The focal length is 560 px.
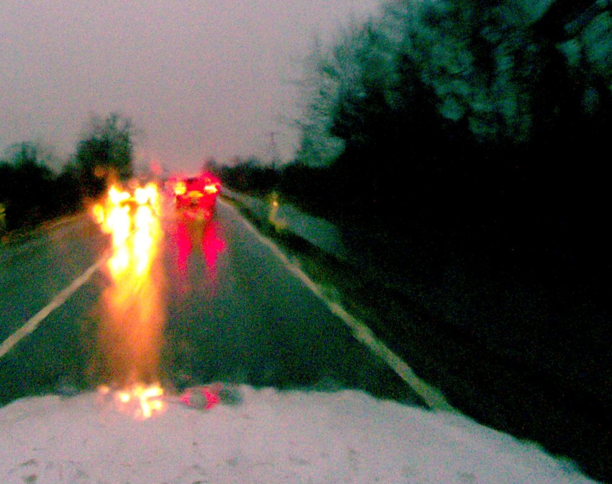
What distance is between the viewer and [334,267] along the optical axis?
10729 mm

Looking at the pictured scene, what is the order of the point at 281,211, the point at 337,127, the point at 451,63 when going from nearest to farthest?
the point at 281,211 → the point at 451,63 → the point at 337,127

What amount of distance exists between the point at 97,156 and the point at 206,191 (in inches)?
1207

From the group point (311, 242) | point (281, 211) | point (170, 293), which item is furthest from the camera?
point (281, 211)

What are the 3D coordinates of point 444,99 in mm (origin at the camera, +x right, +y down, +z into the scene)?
(5062, -5383, 22503)

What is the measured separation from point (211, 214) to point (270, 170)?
30.3 meters

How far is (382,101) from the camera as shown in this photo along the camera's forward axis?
83.6ft

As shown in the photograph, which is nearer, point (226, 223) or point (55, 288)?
point (55, 288)

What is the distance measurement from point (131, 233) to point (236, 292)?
8.27 meters

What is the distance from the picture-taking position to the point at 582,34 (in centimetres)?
1928

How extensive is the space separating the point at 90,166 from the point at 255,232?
36.5 metres

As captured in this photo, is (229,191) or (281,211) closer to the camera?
(281,211)

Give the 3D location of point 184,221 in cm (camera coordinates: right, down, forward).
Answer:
(-455, -72, 2054)

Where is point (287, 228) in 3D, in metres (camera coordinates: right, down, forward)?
(-0.67, -0.40, 17.26)

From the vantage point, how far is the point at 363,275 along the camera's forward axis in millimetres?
9975

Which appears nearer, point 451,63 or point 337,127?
point 451,63

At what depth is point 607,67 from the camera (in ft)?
60.1

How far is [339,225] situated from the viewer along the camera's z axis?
20.1 m

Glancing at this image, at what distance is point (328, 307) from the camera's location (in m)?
7.08

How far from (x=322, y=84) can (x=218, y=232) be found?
85.5 feet

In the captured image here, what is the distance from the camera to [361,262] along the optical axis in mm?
11481

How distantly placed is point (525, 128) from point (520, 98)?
5.36 ft

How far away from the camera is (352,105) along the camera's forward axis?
113 ft
